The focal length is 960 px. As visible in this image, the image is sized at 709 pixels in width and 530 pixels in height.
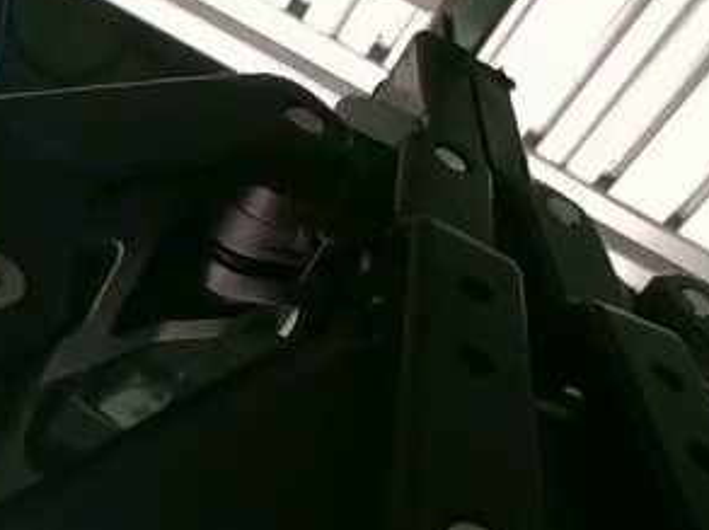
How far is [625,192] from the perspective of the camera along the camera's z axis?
436mm

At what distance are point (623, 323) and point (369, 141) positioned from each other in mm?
43

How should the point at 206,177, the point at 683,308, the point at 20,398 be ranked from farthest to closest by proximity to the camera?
the point at 683,308 → the point at 206,177 → the point at 20,398

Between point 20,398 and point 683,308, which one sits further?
point 683,308

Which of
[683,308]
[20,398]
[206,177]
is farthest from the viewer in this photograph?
[683,308]

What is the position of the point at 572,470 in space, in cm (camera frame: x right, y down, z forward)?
(2.1, 1.9, 9.3)

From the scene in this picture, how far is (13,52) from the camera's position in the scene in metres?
1.355

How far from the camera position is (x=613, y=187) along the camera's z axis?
0.435 meters

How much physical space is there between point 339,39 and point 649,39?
13.2cm

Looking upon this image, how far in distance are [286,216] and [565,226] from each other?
0.130 feet

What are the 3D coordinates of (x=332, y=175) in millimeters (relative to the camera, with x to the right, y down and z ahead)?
(-3, -11, 115)

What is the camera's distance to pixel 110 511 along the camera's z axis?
67 millimetres

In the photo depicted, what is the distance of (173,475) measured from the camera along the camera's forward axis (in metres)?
0.072

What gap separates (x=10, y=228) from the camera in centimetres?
8.0

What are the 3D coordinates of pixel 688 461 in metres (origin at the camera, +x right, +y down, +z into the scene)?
(0.030, 0.017, 0.086)

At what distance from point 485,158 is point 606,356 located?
47 mm

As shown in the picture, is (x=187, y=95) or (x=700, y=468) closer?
(x=700, y=468)

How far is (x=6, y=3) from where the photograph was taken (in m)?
1.308

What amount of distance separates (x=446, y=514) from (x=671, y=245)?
0.407 m

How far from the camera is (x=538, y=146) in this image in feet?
1.405

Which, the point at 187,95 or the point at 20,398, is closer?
the point at 20,398

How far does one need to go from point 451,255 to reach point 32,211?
0.134 feet

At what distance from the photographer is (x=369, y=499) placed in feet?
0.244
